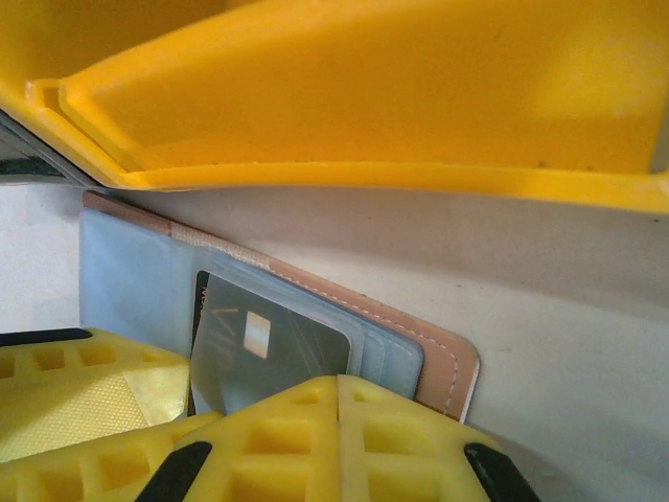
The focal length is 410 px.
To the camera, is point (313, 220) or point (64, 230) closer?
point (313, 220)

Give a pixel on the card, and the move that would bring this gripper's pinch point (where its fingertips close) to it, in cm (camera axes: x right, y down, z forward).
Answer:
(282, 350), offset (-1.4, -0.8, 1.2)

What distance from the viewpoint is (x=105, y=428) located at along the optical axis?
0.121 meters

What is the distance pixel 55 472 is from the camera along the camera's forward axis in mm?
85

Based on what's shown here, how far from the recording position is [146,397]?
0.125 m

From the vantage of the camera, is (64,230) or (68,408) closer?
(68,408)

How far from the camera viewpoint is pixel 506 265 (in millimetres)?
76

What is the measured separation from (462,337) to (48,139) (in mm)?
94

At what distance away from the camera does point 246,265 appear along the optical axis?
11.6 centimetres

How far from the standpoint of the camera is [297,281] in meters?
0.107

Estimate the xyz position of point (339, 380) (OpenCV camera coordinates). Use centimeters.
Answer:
(0.1, 2.7, 8.7)

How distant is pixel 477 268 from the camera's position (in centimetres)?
7.9

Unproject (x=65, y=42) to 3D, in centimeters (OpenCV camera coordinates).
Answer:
(-5.1, -4.0, 7.8)

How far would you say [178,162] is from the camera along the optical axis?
0.260 ft

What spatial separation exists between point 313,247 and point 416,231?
29 millimetres

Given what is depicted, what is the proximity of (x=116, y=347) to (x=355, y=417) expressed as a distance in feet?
0.301

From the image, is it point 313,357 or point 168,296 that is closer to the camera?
point 313,357

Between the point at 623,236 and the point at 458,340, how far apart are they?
0.034 meters
